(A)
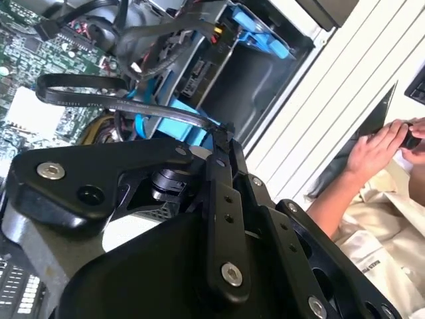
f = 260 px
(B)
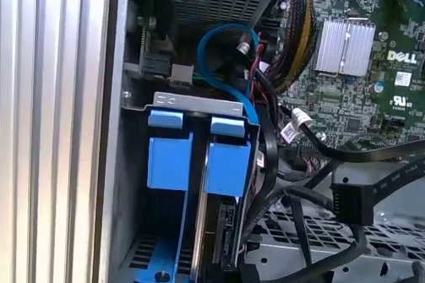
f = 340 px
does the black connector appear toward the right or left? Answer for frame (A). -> left
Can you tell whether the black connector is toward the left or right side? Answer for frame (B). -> right
